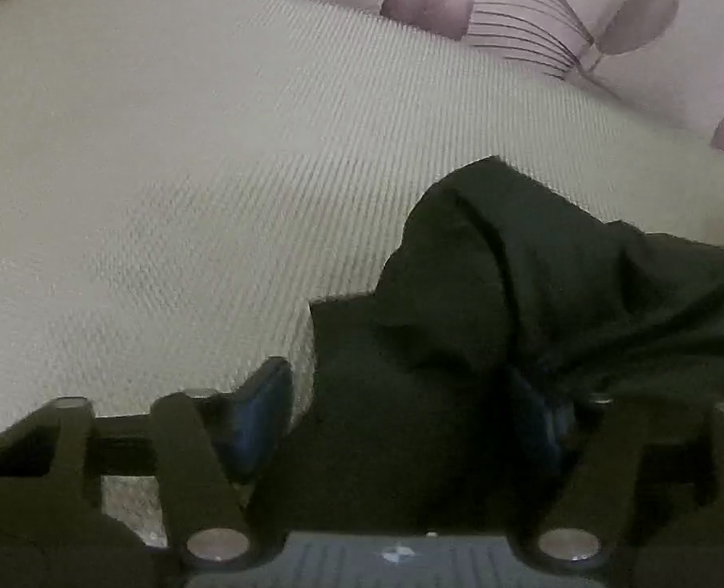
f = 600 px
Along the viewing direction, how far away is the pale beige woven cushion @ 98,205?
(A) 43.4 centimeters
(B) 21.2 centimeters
B
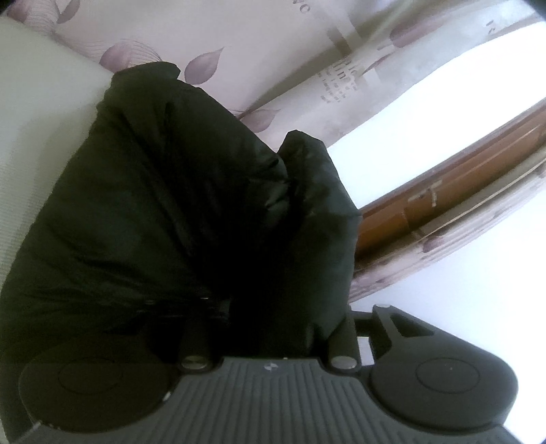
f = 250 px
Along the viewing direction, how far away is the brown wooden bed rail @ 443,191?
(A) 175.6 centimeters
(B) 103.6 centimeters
B
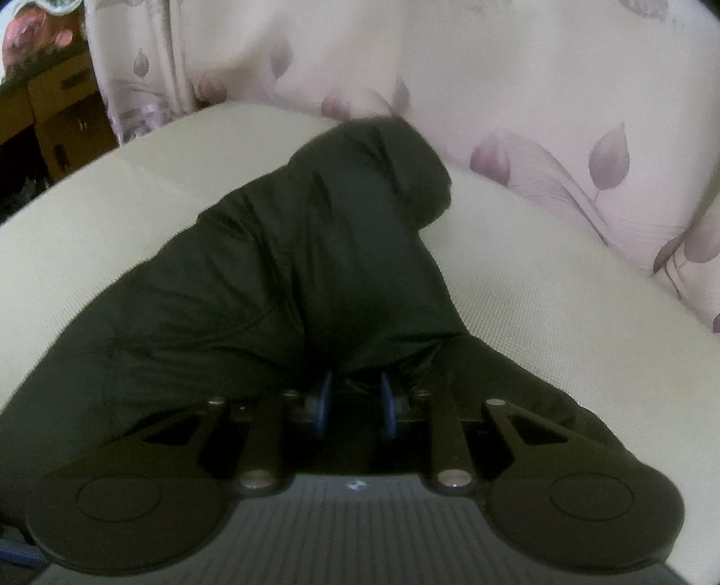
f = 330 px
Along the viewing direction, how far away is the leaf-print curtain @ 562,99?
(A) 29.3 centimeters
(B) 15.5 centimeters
A
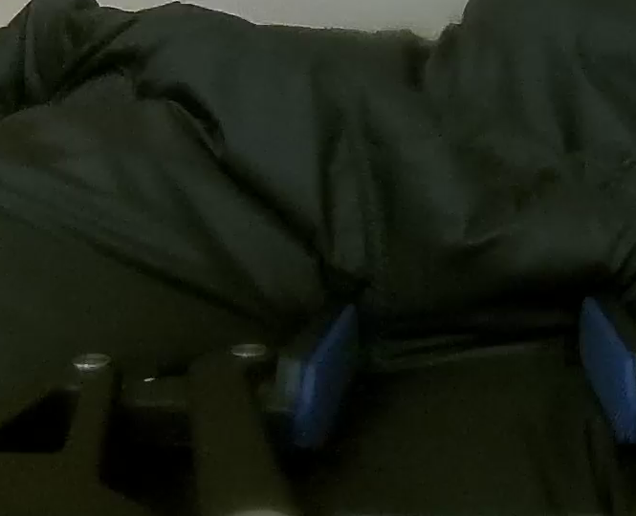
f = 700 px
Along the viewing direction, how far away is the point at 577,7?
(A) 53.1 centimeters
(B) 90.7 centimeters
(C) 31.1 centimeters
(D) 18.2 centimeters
D
